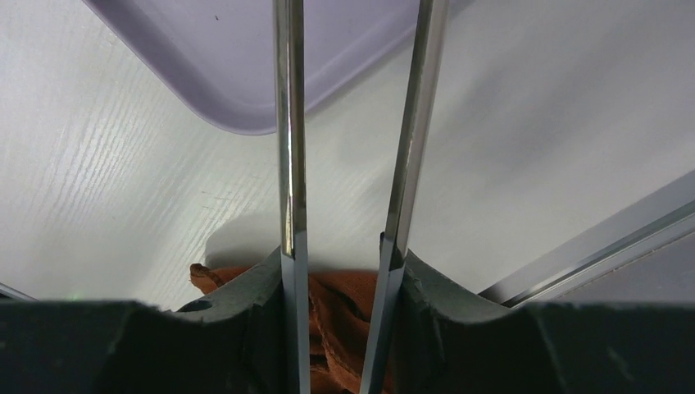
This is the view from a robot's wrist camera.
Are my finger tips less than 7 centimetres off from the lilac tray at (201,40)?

no

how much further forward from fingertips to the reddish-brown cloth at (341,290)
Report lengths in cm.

0.8 centimetres

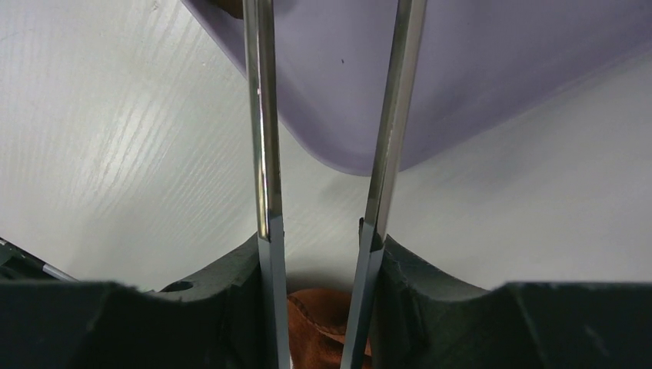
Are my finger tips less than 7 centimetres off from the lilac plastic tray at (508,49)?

no

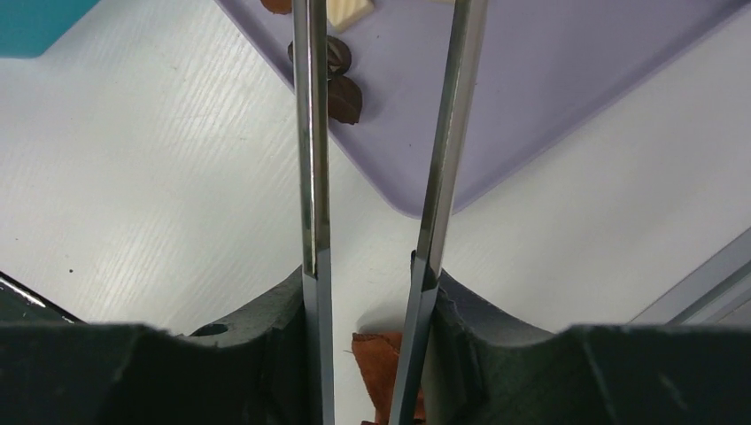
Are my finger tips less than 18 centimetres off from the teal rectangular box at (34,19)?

no

